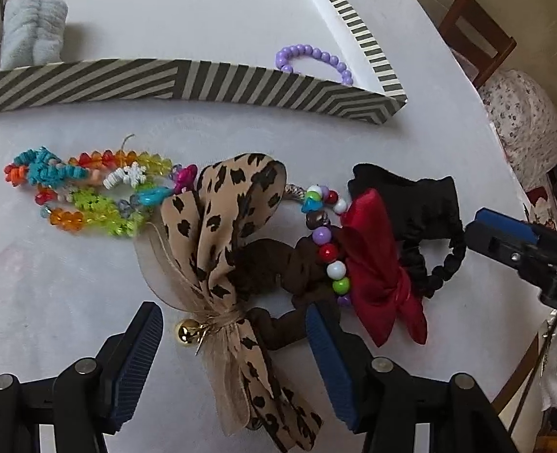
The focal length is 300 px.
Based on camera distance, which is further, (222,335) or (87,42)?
(87,42)

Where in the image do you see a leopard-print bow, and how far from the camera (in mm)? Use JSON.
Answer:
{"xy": [230, 254], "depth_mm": 119}

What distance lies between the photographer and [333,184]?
198mm

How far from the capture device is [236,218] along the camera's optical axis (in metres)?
0.116

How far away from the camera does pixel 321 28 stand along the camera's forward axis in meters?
0.268

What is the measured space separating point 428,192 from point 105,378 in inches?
8.56

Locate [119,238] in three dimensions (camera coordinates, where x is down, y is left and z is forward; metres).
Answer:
(0.006, 0.076, 0.130)

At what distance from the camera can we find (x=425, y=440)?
174 millimetres

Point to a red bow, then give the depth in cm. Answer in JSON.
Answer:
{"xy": [380, 273], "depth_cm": 14.8}

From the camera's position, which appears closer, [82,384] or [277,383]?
[82,384]

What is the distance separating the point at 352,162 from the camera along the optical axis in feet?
0.699

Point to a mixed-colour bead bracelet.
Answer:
(327, 244)

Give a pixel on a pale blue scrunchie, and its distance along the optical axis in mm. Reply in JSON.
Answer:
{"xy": [34, 30], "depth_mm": 101}

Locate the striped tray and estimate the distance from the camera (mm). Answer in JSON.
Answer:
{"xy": [119, 86], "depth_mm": 138}

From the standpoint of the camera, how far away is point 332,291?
141mm

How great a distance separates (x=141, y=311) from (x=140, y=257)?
0.043 meters

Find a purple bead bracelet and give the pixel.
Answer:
(314, 53)

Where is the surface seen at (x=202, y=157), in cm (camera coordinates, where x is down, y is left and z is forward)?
(-4.0, 4.3, 16.3)

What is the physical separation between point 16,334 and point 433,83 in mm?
501

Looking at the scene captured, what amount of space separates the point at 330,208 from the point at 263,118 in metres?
0.073

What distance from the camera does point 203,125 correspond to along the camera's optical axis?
0.556 ft

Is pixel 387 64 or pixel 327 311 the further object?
pixel 387 64

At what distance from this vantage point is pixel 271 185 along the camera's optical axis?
123 mm
